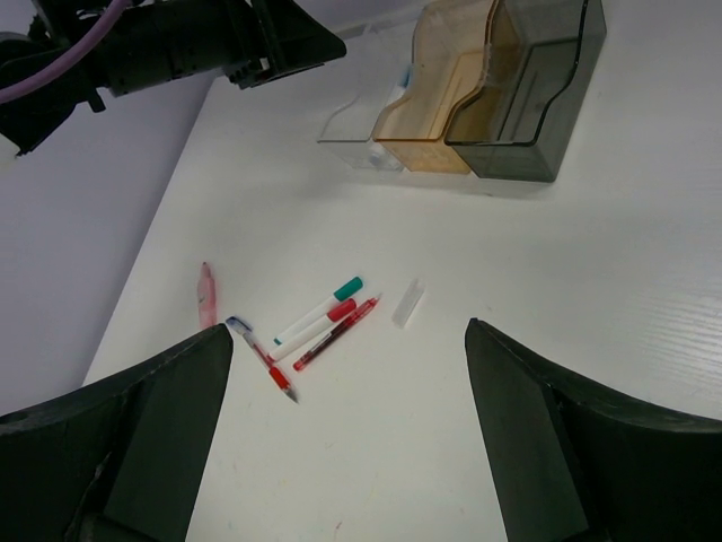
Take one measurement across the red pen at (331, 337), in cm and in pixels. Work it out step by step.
Actual span ≈ 11.9 cm
Endpoints: (295, 369), (380, 296)
Span in the image = √((380 - 295)² + (369 - 296)²) = 112 px
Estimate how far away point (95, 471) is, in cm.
7.4
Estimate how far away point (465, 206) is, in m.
0.412
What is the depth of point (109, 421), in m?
0.078
